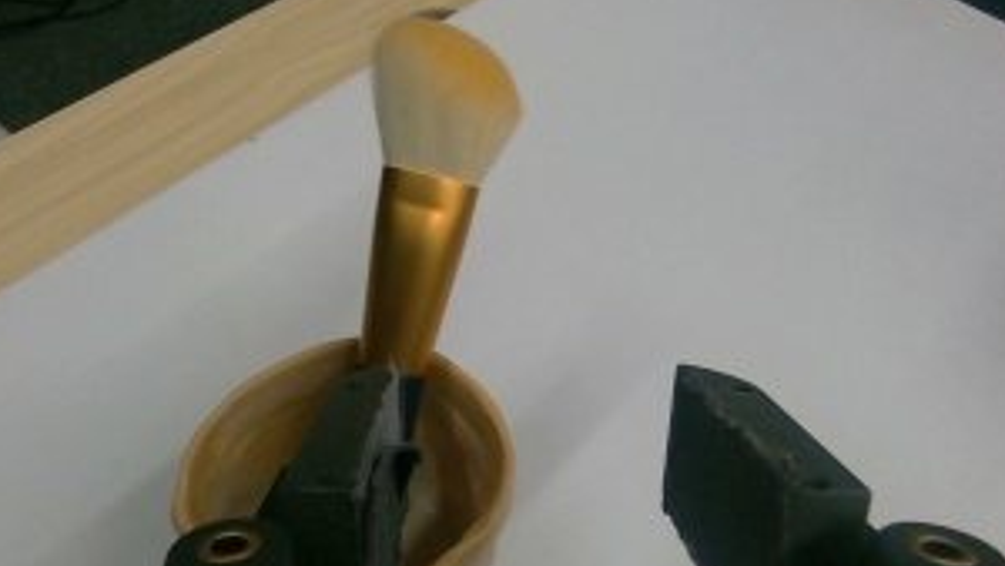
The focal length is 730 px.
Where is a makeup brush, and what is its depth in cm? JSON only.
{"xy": [443, 85], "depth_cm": 16.0}
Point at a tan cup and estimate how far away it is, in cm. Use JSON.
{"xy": [246, 440], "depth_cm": 17.9}
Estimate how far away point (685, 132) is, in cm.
36.3
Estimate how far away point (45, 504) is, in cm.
23.0
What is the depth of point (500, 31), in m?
0.39
